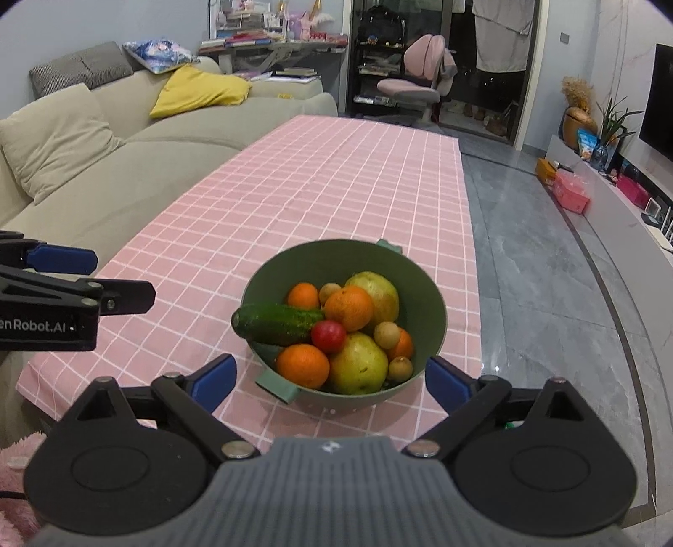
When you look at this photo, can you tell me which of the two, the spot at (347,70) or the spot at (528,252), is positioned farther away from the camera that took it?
spot at (347,70)

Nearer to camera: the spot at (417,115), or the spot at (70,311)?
spot at (70,311)

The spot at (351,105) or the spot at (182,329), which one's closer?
spot at (182,329)

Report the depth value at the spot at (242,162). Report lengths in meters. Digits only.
0.73

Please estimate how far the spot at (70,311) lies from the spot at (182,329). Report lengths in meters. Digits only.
0.28

